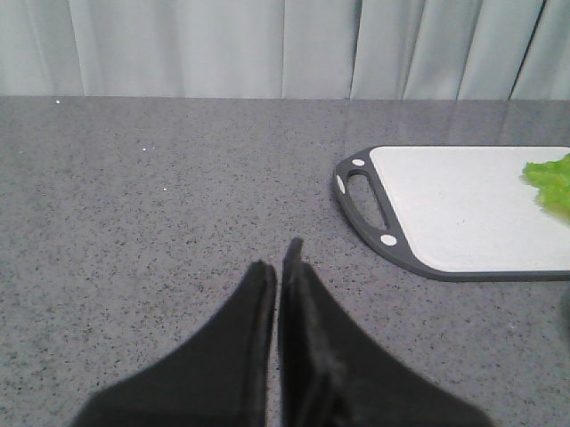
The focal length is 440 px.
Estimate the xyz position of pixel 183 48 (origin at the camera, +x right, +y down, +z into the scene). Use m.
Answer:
(-0.157, -0.224, 0.675)

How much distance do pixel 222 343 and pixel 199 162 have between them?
478mm

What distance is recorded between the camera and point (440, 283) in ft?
1.244

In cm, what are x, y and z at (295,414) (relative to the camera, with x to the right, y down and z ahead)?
(0.2, 4.0, 8.1)

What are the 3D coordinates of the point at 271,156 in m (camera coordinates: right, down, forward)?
(-0.019, -0.048, 0.557)

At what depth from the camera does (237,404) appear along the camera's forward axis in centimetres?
5.5

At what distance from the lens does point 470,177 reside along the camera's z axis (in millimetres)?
518

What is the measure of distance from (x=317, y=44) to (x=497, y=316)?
480 millimetres

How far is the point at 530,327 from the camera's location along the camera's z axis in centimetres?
34.3

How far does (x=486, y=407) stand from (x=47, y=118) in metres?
0.626

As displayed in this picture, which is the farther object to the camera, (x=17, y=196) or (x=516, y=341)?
(x=17, y=196)

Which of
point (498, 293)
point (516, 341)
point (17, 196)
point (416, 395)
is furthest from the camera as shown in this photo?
point (17, 196)

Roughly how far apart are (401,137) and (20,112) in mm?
547

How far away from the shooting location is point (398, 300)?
14.20 inches

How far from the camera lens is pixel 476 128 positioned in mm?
652

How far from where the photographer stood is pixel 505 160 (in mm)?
555

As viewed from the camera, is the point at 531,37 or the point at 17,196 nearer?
the point at 17,196

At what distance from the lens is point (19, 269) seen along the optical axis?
1.228 ft

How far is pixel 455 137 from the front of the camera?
0.623 meters

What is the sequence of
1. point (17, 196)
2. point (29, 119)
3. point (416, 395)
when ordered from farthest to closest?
1. point (29, 119)
2. point (17, 196)
3. point (416, 395)

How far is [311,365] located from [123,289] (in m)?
0.320

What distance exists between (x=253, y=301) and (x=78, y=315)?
29.6 centimetres

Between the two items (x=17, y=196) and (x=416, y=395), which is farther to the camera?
(x=17, y=196)
